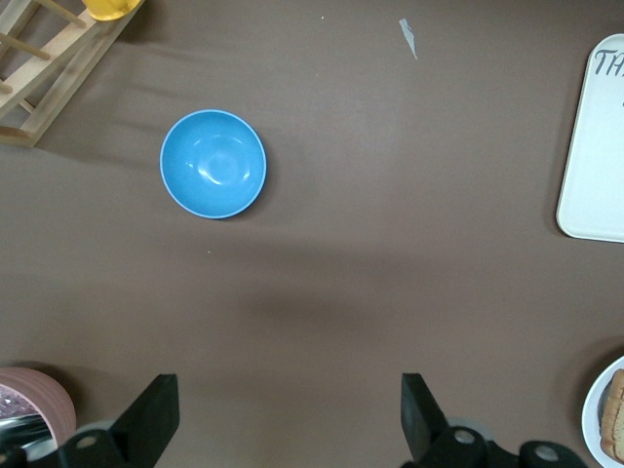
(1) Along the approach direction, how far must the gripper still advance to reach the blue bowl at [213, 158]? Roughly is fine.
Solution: That'd be 36 cm.
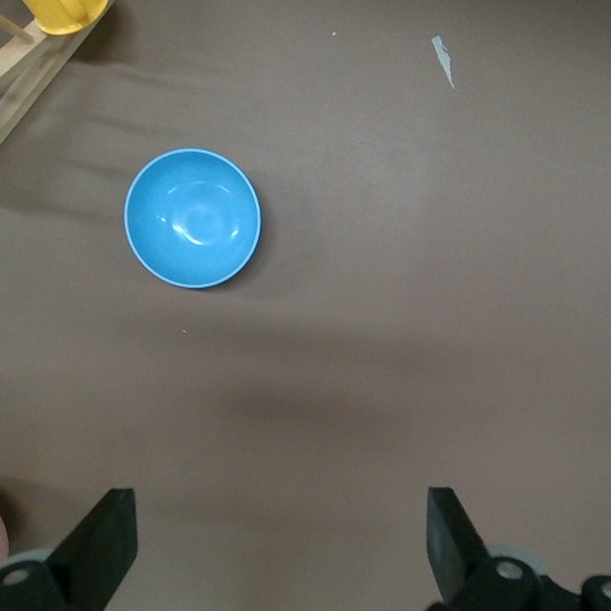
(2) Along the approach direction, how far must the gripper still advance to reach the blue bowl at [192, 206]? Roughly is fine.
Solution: That'd be 37 cm.
